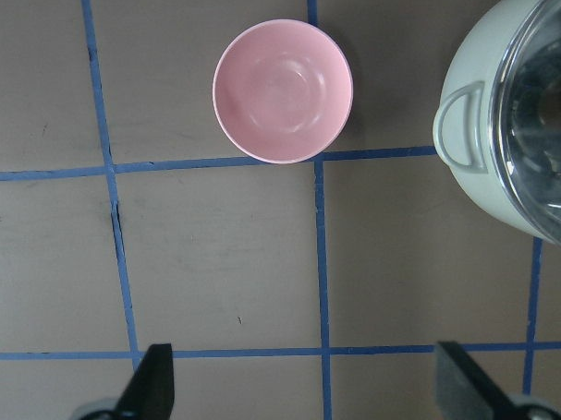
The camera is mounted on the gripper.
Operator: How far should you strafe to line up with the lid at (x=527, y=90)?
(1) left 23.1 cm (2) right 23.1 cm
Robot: (2)
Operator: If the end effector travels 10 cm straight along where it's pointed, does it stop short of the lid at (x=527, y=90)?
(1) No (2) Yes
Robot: (2)
